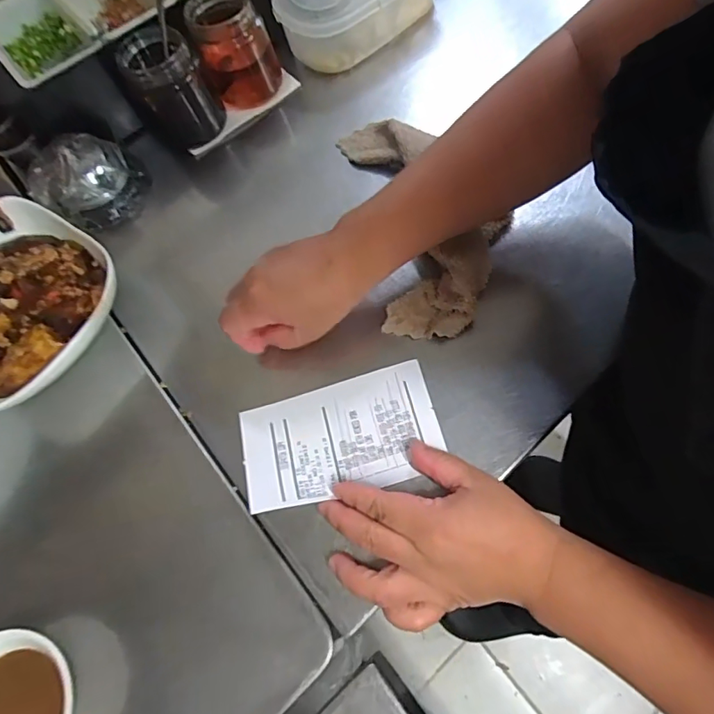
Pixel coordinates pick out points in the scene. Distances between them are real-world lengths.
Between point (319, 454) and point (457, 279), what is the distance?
0.15 meters

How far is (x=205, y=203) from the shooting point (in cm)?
56.2

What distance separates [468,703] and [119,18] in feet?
3.91

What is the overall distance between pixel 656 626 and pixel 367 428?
0.19 m

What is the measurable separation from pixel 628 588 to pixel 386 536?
0.13m

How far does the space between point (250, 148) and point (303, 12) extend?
0.461 ft

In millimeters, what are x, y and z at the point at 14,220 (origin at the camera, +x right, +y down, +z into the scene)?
(-274, -115, 419)

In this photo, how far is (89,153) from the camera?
1.433 ft

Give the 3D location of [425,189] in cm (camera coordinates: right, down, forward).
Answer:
(4.5, -10.8, 30.3)

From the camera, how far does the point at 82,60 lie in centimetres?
41.9

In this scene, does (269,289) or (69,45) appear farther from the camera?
(69,45)

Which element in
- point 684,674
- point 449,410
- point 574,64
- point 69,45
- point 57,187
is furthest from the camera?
point 69,45

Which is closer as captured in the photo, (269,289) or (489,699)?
(269,289)

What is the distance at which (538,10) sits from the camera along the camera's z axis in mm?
464

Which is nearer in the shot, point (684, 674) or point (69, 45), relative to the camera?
point (684, 674)

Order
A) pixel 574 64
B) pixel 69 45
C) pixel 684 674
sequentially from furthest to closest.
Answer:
pixel 69 45 → pixel 574 64 → pixel 684 674

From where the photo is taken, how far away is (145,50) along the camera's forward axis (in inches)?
16.67

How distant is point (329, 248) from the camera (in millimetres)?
321

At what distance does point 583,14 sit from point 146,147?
16.17 inches

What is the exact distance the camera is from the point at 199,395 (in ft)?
1.56

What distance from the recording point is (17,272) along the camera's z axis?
0.39 meters

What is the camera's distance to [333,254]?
320 millimetres

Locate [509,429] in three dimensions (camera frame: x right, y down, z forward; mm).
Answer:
(106, 47, 335)
